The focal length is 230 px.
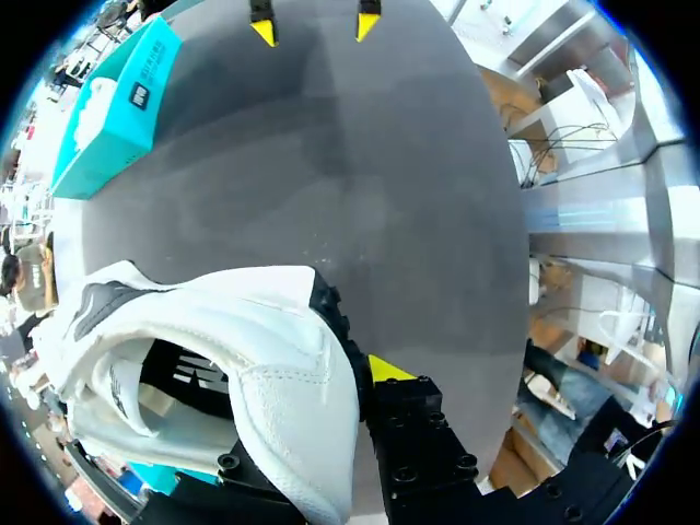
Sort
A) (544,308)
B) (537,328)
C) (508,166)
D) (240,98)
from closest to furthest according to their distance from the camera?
(240,98)
(508,166)
(544,308)
(537,328)

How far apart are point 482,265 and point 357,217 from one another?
0.206 meters

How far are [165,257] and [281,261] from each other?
0.210 m

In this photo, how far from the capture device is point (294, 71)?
272 mm

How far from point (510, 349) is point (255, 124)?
0.575 metres

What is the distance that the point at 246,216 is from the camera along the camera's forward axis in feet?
0.965

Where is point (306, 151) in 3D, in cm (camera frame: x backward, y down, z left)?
(-28.9, -16.1, 5.8)

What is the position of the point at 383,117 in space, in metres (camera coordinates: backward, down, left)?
(-0.288, -0.222, -0.051)

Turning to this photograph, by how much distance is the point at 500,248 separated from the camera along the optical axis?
314 mm

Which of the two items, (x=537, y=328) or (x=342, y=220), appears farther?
(x=537, y=328)

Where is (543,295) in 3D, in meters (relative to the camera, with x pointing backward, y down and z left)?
(-1.080, 0.179, -1.237)

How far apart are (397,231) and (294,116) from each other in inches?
8.96

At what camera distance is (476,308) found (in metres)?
0.321

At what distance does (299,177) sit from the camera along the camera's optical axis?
0.959 ft

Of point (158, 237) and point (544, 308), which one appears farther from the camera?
point (544, 308)

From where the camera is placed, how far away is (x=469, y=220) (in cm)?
30.8

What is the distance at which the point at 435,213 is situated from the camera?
30.5 cm

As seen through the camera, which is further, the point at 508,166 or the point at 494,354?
the point at 494,354

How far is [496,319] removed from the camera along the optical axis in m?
0.325

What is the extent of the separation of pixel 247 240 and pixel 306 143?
0.158m

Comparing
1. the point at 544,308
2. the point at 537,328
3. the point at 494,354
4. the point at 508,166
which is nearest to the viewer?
the point at 508,166

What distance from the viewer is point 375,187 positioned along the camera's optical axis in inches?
11.72

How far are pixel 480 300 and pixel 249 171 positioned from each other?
397 millimetres
